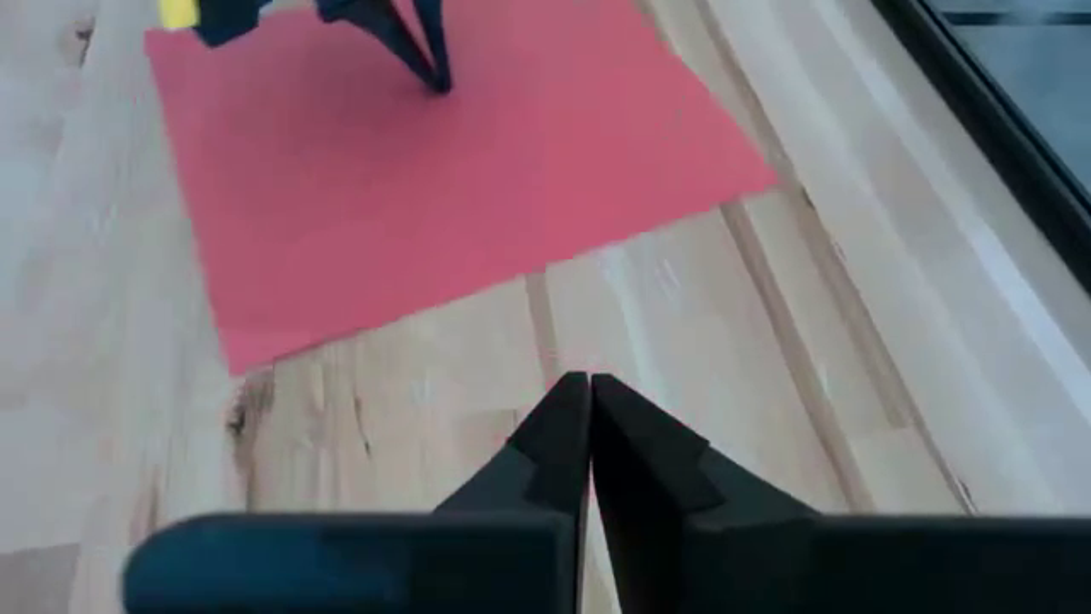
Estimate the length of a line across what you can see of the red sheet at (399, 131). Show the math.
True size ≈ 30.7 cm
Edges: (186, 204), (664, 41)
Apparent size = √((664 − 186)² + (204 − 41)²) = 505 px
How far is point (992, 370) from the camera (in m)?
0.28
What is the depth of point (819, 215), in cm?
31.4
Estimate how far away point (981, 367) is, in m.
0.28
